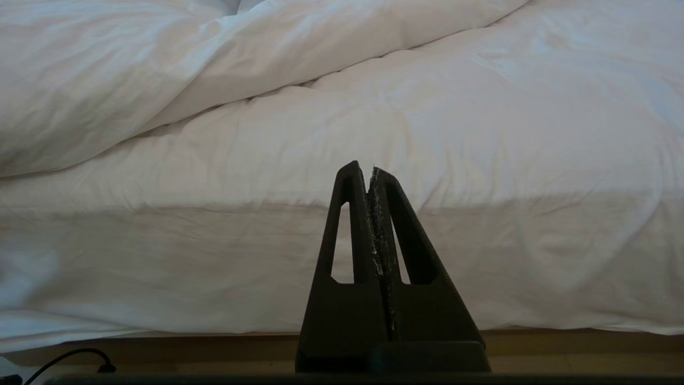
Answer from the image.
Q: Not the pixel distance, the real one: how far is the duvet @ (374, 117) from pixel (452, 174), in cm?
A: approximately 11.4 centimeters
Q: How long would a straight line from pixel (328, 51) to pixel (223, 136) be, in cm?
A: approximately 18.1 centimeters
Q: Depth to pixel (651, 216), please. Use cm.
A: approximately 36.6 centimeters
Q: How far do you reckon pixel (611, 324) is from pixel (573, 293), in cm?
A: approximately 9.9 centimeters
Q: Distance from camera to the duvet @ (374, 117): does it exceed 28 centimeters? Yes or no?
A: yes
